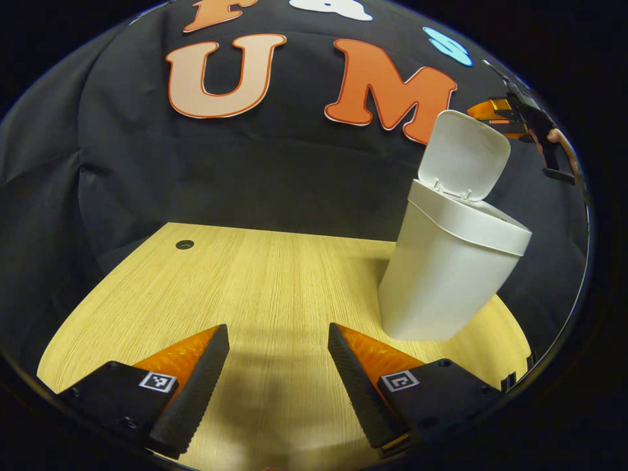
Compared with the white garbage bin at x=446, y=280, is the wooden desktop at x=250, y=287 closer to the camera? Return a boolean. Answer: False
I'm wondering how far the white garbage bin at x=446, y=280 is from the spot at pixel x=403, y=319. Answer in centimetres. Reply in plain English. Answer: Measured in 3D, the distance from the spot at pixel x=403, y=319 to the white garbage bin at x=446, y=280 is 11.0 centimetres.
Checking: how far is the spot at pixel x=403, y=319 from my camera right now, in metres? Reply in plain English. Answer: From the lens, the spot at pixel x=403, y=319 is about 0.302 metres away.
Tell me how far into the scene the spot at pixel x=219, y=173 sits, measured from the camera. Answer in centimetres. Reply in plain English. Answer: Along the camera's viewing axis, the spot at pixel x=219, y=173 is 45.6 centimetres out.
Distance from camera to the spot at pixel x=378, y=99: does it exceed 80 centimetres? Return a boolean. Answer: False
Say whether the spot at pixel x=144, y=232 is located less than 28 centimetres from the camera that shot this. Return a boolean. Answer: False
